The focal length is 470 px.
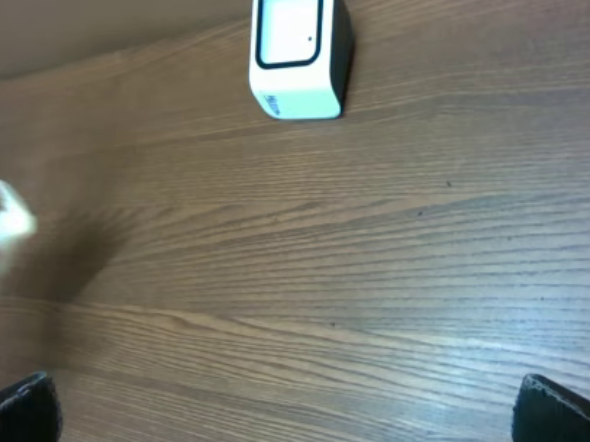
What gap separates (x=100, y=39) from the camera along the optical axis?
0.702 m

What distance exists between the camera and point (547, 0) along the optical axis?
1.404 ft

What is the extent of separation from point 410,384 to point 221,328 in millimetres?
193

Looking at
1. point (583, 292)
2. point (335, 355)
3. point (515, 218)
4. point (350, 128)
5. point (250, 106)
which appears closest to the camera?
point (583, 292)

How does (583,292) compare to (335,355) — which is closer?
(583,292)

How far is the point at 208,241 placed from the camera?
1.677ft

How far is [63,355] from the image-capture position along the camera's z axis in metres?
0.554

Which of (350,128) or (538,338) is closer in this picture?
(538,338)

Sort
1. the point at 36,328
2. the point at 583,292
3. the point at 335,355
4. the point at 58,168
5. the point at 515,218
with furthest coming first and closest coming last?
the point at 58,168 > the point at 36,328 > the point at 335,355 > the point at 515,218 > the point at 583,292

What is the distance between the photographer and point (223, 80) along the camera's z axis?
1.887 feet

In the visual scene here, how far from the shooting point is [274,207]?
1.596 ft

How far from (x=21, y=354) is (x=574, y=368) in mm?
607

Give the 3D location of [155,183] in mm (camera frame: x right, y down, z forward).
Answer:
(-171, -46, 573)

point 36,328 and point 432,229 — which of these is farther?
point 36,328

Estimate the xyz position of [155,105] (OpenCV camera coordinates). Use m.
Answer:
(-0.184, -0.153, 0.618)

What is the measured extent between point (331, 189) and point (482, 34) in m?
0.202

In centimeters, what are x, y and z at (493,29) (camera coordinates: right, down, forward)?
(18.4, -17.8, 44.1)

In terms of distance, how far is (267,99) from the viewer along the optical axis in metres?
0.482

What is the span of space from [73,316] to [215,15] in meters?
0.423

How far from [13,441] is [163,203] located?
1.621 feet

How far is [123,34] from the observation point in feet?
2.225

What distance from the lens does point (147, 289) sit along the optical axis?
1.731ft

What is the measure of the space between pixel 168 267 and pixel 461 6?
40.6 centimetres
